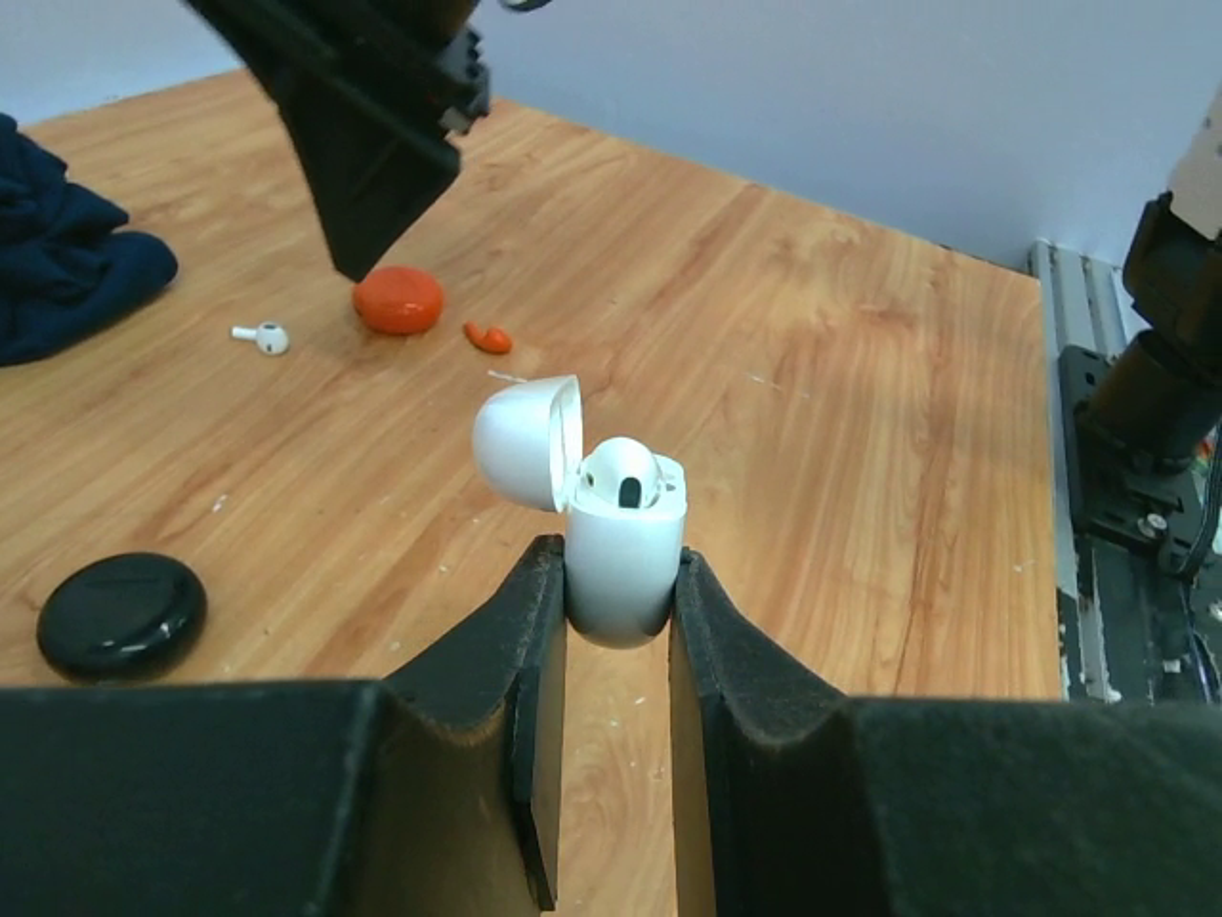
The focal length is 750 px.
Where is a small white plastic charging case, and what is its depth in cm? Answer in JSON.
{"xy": [621, 553], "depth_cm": 11.8}
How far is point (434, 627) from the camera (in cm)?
28.4
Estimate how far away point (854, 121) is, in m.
0.693
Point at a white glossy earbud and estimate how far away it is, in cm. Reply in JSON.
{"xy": [270, 335], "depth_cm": 37.5}
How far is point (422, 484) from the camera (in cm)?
33.6
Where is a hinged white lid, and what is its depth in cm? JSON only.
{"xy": [527, 428], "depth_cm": 12.3}
